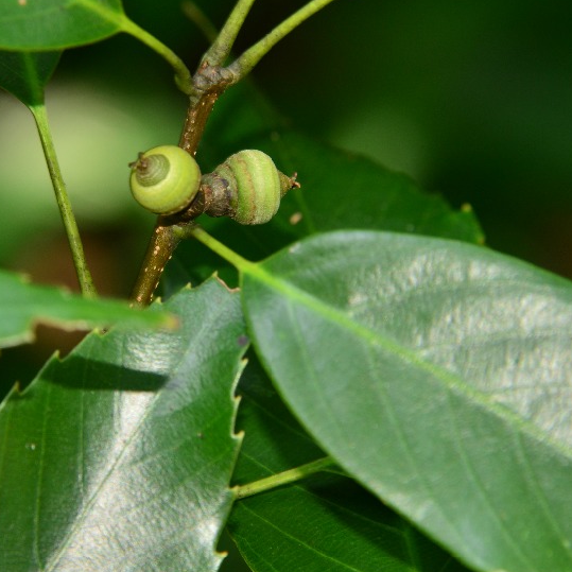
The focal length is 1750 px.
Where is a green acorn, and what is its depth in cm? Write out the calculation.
Location: (246, 188)
Opposite edges: (204, 194), (297, 183)
Size in the image = sqrt((297 - 204)**2 + (194 - 183)**2) = 94 px
Real size ~ 1.2 cm
Distance from the camera = focal length * real size / size in the image = 1750 * 1.2 / 94 = 22.3 cm
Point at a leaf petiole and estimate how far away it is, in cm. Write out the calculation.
Location: (63, 200)
Opposite edges: (35, 103), (89, 297)
Size in the image = sqrt((89 - 35)**2 + (297 - 103)**2) = 201 px
Real size ~ 2.7 cm
Distance from the camera = focal length * real size / size in the image = 1750 * 2.7 / 201 = 23.5 cm
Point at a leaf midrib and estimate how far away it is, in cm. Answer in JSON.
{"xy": [523, 426], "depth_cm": 20.3}
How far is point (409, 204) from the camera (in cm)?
27.0
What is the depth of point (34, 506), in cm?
22.0
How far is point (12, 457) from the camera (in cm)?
22.1
